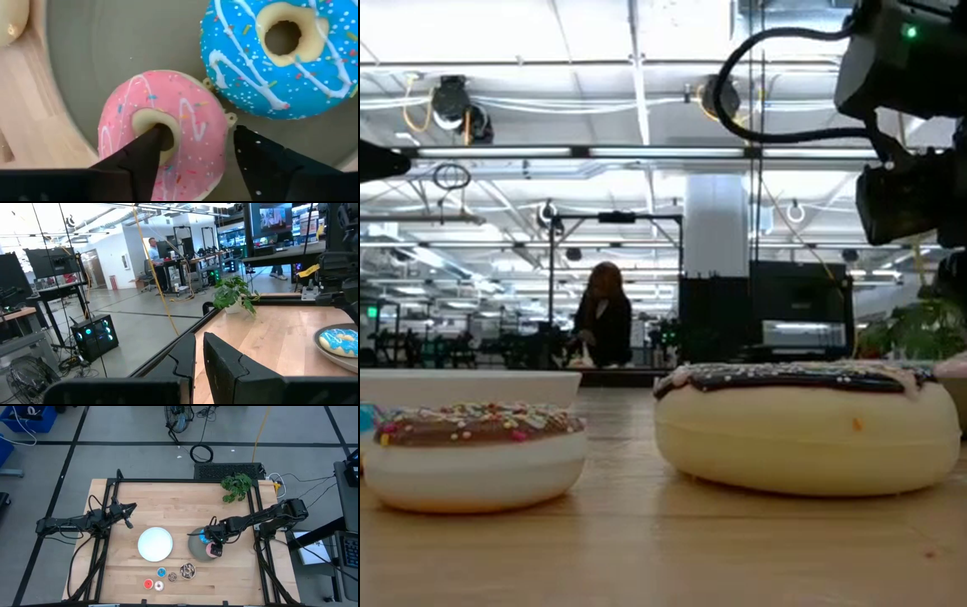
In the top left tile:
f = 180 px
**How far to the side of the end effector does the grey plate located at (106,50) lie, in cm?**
6.7 to the left

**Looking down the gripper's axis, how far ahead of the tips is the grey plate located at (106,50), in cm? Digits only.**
4.7

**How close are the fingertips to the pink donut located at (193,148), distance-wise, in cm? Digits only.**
1.8

